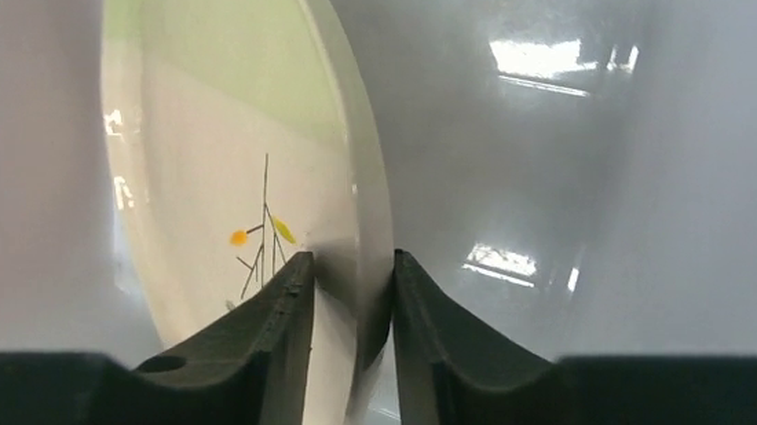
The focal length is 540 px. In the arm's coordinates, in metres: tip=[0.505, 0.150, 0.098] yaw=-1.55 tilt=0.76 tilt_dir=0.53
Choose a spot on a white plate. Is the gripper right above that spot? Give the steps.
White plate: at (244, 153)
Going straight down, the gripper lands at: (351, 264)
Offset right in the picture ~ -0.054 m
Offset up in the picture ~ 0.023 m
Picture right, in the arm's axes = (cos(yaw), sin(yaw)) = (cos(-1.55), sin(-1.55)) = (0.021, -1.000)
Picture up, in the arm's axes = (-sin(yaw), cos(yaw)) = (1.000, 0.021)
Move = offset right * picture right + offset up * picture up = -0.054 * (0.021, -1.000) + 0.023 * (1.000, 0.021) = (0.022, 0.054) m
Target = tip + move = (0.505, 0.150) + (0.022, 0.054) = (0.527, 0.204) m
Length of the move = sqrt(0.022**2 + 0.054**2) = 0.058 m
Lined up (within 0.02 m)? 0.058 >= 0.02, so no
